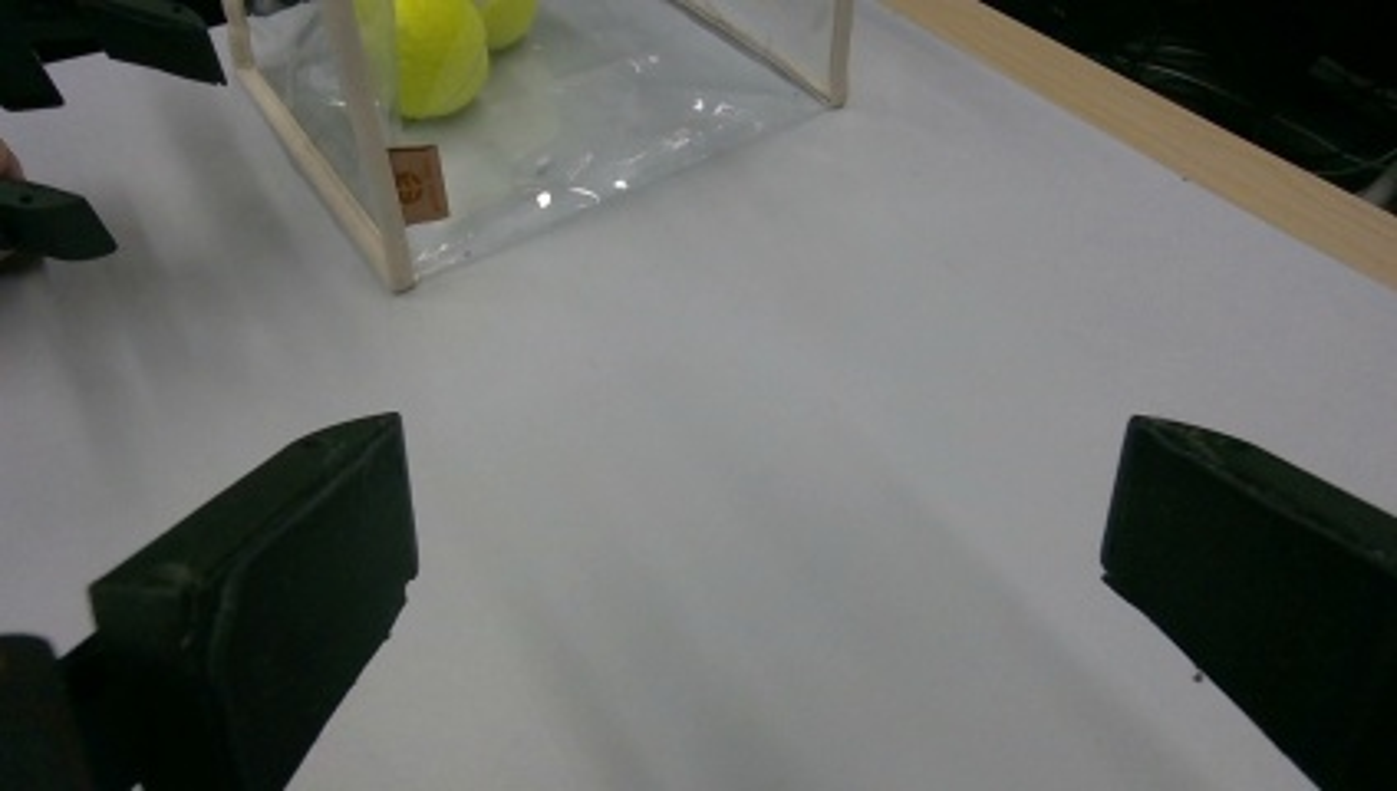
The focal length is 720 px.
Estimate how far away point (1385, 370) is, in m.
0.280
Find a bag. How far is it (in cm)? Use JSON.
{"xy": [578, 113], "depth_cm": 37.1}
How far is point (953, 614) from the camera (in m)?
0.218
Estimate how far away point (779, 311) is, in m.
0.292
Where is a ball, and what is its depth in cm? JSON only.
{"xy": [433, 57], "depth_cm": 32.6}
